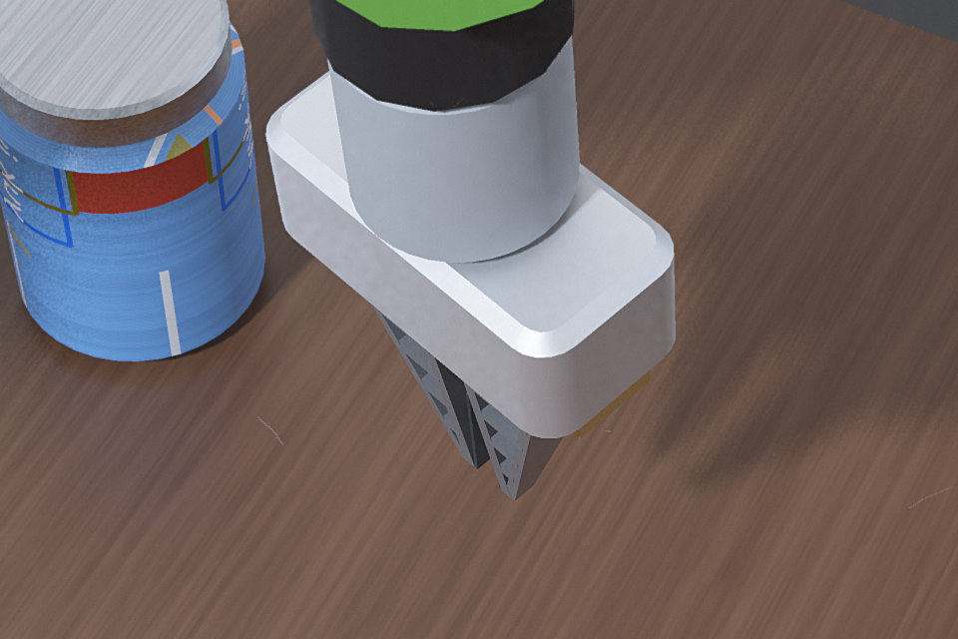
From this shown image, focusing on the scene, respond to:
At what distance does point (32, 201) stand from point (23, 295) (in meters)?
0.061

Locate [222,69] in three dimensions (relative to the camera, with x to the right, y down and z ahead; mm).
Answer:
(-69, -67, 783)

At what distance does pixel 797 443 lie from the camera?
0.831 meters

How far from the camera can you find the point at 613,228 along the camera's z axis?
2.043 feet

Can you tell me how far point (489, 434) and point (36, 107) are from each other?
0.531 feet

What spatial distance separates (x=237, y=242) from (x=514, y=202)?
0.777 ft

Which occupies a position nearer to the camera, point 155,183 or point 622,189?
point 155,183

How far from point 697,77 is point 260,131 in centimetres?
13.7

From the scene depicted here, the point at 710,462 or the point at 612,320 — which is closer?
the point at 612,320

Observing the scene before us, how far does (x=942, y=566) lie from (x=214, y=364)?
21.6 centimetres

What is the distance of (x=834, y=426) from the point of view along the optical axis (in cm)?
83.4

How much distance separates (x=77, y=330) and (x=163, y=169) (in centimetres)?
7.7

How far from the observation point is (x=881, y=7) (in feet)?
6.040

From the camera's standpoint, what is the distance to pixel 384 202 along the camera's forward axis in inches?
23.94

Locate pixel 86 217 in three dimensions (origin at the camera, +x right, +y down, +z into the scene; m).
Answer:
(-0.106, -0.028, 0.792)

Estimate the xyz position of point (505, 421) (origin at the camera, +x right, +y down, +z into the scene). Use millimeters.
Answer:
(6, 24, 681)

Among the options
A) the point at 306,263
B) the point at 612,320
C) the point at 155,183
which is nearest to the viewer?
the point at 612,320

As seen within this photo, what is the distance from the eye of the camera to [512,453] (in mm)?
692

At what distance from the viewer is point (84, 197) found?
30.93 inches

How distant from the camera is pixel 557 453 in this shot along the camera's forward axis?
82.9 centimetres

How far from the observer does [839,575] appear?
804mm

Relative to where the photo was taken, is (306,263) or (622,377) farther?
(306,263)

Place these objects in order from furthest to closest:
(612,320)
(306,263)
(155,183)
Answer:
(306,263) → (155,183) → (612,320)
